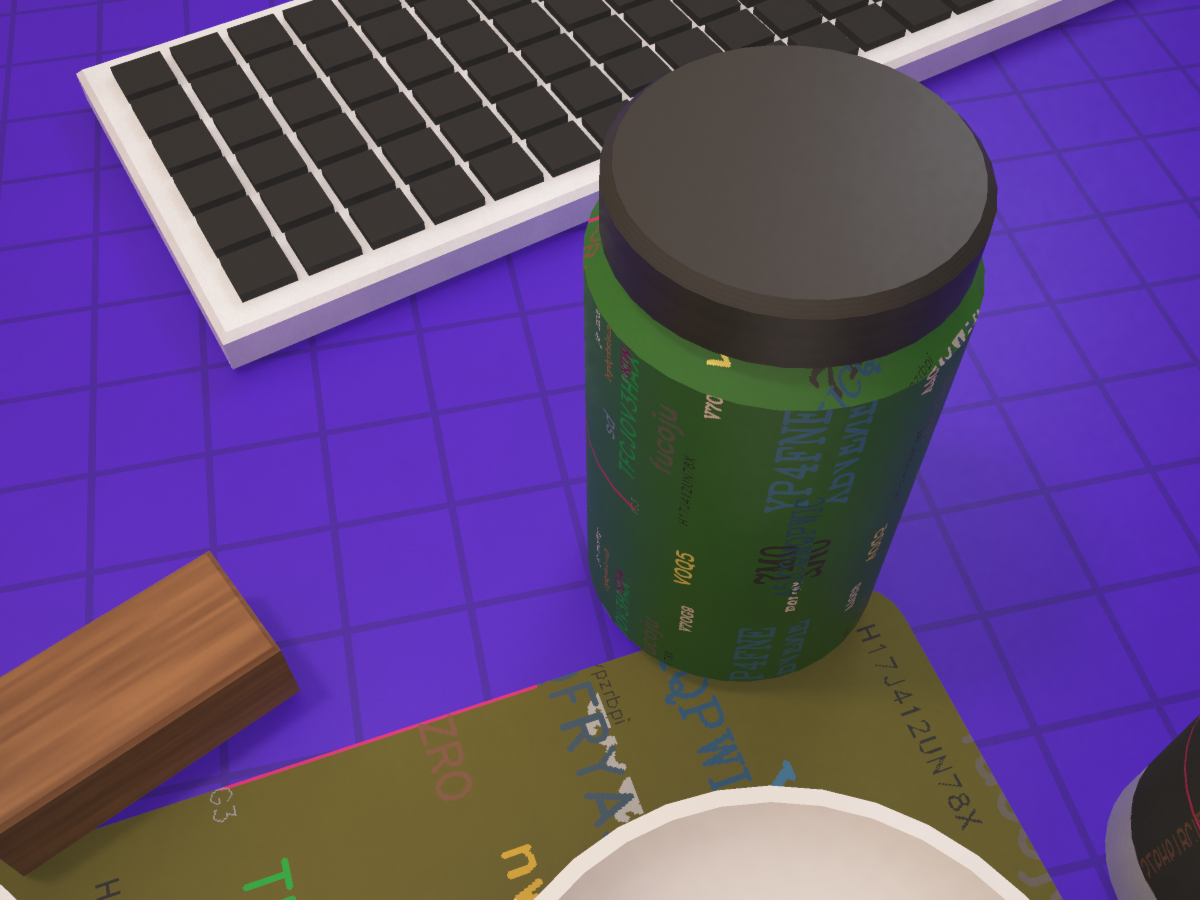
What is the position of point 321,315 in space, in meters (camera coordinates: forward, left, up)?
(0.326, 0.075, 0.036)

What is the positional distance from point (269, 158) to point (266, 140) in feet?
0.04

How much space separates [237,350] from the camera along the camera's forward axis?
1.046 feet

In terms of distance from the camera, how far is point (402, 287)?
335 mm

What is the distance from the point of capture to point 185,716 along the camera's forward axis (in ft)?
0.81

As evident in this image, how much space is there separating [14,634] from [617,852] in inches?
6.20

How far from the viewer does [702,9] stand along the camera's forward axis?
15.38 inches

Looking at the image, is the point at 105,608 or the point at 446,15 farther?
the point at 446,15

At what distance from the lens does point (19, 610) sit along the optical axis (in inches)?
11.16

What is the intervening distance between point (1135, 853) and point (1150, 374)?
140 millimetres

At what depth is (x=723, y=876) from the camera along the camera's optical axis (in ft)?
0.74

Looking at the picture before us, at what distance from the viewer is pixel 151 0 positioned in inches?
16.60

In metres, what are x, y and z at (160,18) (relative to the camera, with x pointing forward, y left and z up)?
(0.416, 0.152, 0.149)

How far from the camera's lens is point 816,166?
0.19 m

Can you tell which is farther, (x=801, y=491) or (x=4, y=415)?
(x=4, y=415)

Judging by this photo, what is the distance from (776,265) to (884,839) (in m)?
0.11
